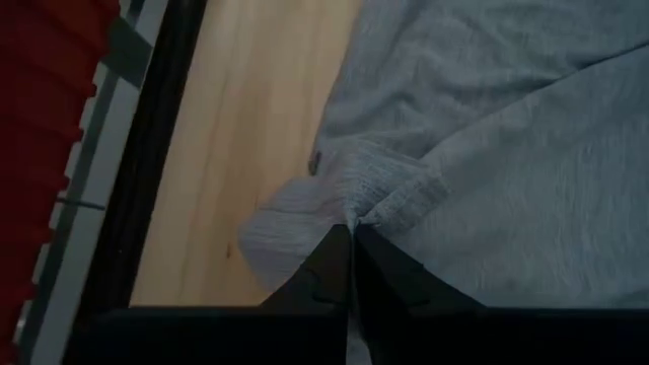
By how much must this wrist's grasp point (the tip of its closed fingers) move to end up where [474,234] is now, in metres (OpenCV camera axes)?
(0.072, 0.008, 0.073)

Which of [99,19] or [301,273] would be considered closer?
[301,273]

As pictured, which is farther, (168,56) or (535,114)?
(168,56)

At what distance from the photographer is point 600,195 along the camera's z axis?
0.179 metres

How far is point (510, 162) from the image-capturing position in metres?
0.191

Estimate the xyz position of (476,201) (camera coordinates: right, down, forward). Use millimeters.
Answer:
(85, 9, 188)

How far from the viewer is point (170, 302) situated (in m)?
0.208

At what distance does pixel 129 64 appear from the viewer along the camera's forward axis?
23.5cm

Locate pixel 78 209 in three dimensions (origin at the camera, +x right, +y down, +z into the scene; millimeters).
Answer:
(-159, 15, 208)

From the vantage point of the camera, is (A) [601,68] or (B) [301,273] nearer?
(B) [301,273]

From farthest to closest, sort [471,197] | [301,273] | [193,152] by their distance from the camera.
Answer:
[193,152] → [471,197] → [301,273]

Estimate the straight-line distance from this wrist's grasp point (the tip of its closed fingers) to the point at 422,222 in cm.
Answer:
8.8

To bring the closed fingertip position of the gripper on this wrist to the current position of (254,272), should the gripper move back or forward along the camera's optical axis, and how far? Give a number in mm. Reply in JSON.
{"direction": "forward", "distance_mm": 90}

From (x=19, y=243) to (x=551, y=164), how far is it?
307 mm

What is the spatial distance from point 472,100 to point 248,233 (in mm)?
158

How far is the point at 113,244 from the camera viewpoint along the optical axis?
8.36 inches

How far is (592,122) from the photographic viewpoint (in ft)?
0.617

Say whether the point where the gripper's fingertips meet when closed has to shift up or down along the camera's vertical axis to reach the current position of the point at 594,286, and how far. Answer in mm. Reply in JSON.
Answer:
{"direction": "down", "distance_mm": 33}

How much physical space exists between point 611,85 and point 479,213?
4.28 inches

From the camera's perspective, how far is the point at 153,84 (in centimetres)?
23.8

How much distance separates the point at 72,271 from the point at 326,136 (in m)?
0.180

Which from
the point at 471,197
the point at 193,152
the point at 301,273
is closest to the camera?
the point at 301,273

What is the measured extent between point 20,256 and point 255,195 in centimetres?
13.5

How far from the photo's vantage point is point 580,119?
0.621 ft

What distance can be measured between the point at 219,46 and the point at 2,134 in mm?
146

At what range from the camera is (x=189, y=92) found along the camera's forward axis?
24.8 cm

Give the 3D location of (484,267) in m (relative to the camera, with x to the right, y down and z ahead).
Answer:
(0.086, 0.045, 0.178)
